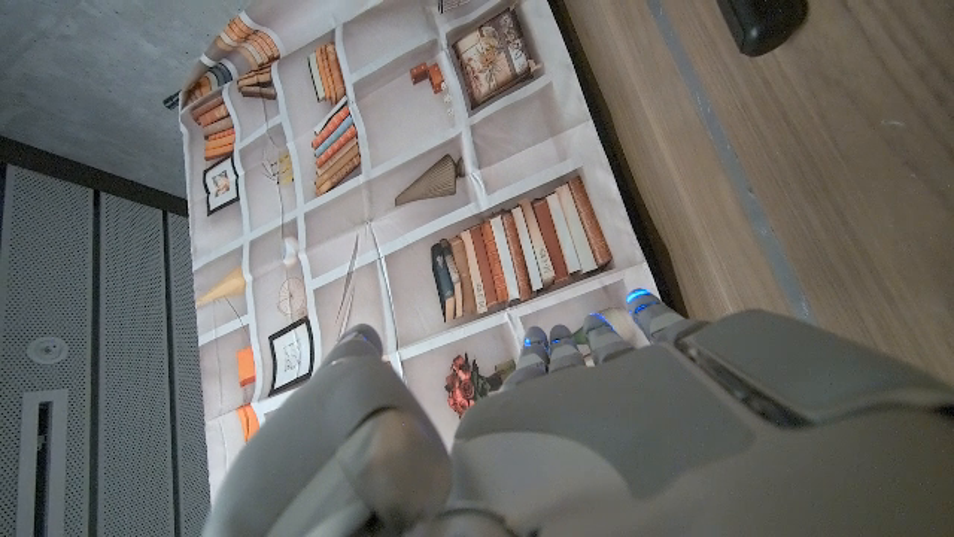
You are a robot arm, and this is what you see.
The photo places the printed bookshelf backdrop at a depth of 558 mm.
